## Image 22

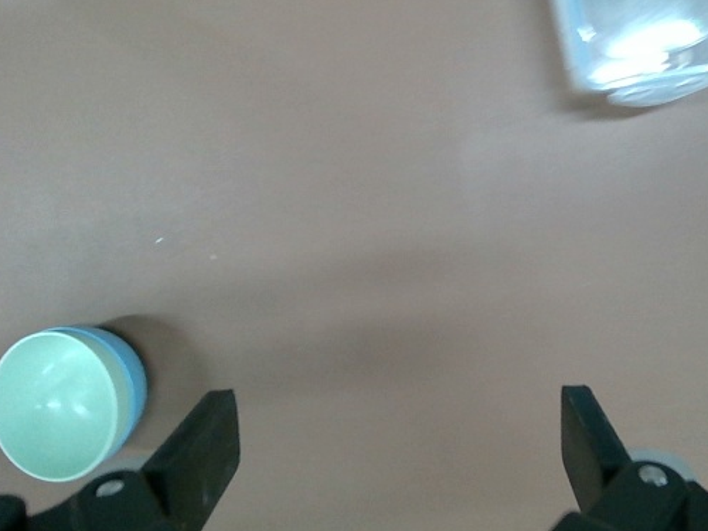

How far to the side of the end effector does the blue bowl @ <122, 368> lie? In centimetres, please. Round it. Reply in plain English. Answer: With respect to the gripper tips, the lateral displacement of the blue bowl @ <122, 368> is 27 cm to the left.
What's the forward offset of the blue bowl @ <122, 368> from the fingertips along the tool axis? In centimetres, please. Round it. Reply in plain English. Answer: In the pointing direction, the distance still to close between the jaws and the blue bowl @ <122, 368> is 32 cm.
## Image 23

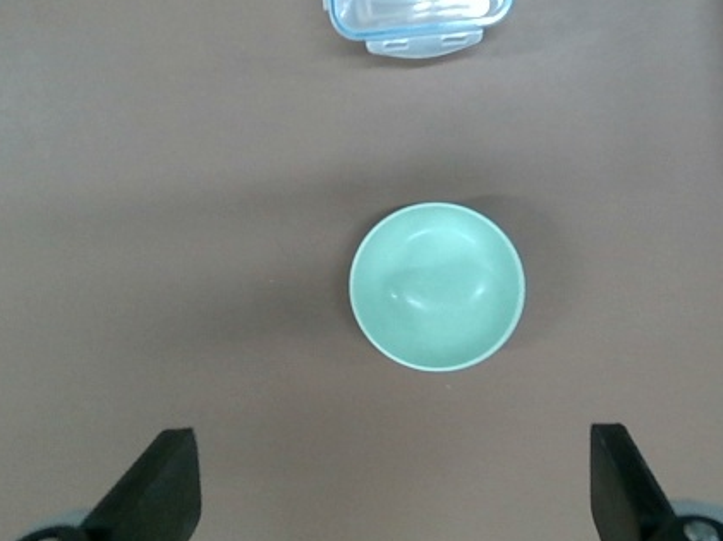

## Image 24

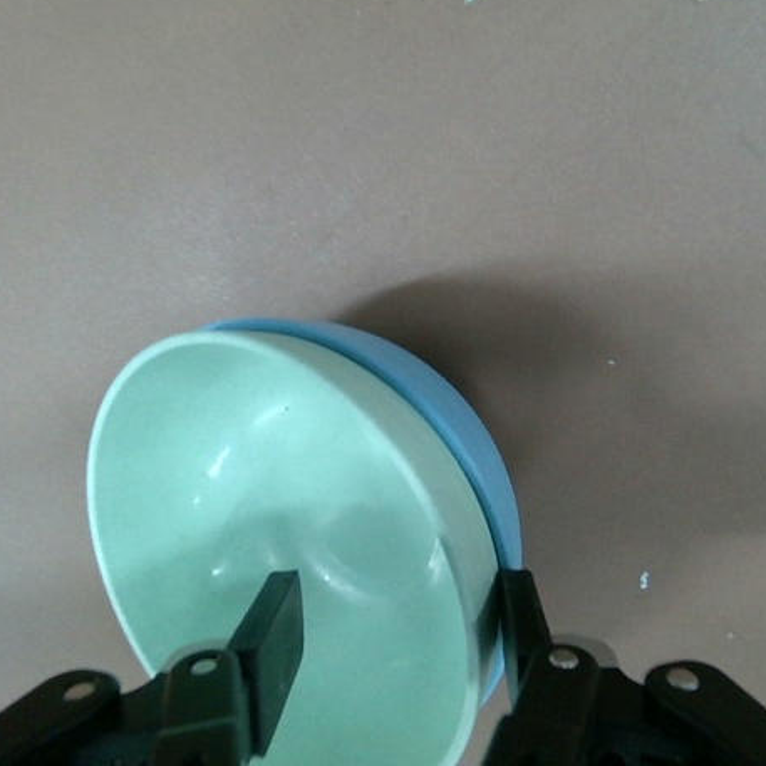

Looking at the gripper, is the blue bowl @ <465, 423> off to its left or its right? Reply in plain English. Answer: The blue bowl @ <465, 423> is positioned to the gripper's right.
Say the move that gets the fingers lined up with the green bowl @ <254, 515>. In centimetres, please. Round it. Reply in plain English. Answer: Getting the TCP in line with the green bowl @ <254, 515> takes 5 cm to the left and 0 cm up.
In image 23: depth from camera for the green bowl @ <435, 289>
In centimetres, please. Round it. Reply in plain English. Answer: Looking through the camera, the green bowl @ <435, 289> is about 56 cm away.
